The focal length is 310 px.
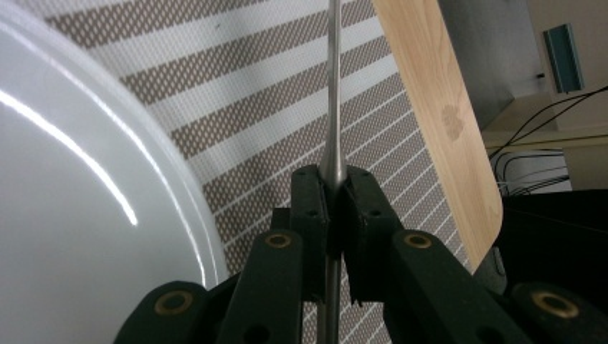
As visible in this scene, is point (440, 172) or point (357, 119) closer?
point (357, 119)

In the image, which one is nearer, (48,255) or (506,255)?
(48,255)

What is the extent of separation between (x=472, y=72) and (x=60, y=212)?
1609 mm

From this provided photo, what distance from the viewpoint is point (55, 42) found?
0.261 ft

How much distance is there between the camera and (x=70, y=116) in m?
0.085

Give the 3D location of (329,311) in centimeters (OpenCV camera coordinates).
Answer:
(0.7, 4.0, 8.8)

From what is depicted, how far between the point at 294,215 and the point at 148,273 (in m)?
0.054

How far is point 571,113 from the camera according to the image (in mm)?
1030

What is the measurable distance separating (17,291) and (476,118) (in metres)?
1.591

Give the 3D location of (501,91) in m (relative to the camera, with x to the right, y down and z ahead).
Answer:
(0.985, -0.402, 1.536)

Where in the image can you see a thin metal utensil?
[333, 108]

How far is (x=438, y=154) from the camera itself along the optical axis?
0.204m

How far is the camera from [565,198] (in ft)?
3.034

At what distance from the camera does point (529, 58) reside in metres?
1.744

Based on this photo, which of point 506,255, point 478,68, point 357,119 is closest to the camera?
point 357,119

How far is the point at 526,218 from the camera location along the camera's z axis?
959 millimetres

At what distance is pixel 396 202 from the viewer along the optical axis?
178 mm

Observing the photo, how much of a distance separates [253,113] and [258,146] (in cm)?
1.4
